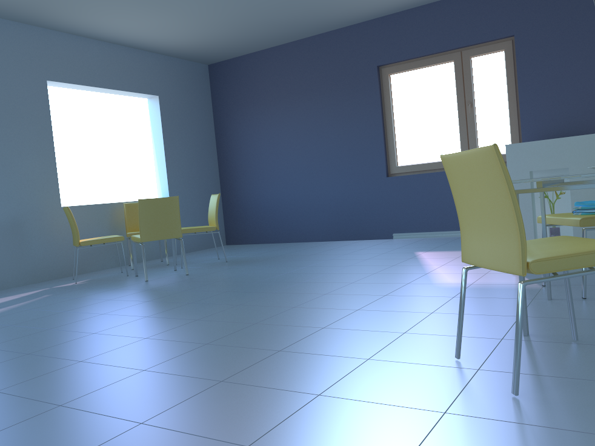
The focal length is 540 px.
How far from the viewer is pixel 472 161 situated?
1.56 meters

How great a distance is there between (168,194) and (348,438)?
567 cm

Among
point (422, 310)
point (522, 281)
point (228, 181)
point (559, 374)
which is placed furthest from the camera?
point (228, 181)

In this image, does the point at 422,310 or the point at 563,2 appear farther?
the point at 563,2

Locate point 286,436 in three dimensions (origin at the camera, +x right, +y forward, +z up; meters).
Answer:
(-0.03, 1.38, -0.55)

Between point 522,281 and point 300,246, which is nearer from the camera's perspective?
point 522,281

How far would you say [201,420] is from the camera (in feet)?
5.02

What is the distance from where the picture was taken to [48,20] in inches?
203

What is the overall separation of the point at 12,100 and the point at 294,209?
3.34m

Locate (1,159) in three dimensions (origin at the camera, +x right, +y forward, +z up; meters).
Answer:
(-2.72, 4.94, 0.59)

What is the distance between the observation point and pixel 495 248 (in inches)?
61.9

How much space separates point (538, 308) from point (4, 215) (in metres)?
4.56

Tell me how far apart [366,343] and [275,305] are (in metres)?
1.01

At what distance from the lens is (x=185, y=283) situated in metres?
4.21

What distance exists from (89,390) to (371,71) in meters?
5.07

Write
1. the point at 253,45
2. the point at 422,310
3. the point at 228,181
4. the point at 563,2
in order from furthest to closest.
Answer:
1. the point at 228,181
2. the point at 253,45
3. the point at 563,2
4. the point at 422,310

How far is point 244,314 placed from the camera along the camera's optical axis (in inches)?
113

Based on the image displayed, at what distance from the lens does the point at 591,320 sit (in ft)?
7.06

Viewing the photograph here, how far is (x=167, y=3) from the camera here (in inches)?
197

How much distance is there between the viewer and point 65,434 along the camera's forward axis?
153cm

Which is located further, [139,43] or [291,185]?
[291,185]

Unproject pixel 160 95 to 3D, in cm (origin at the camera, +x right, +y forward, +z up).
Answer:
(-169, 662, 157)

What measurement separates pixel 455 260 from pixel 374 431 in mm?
2901
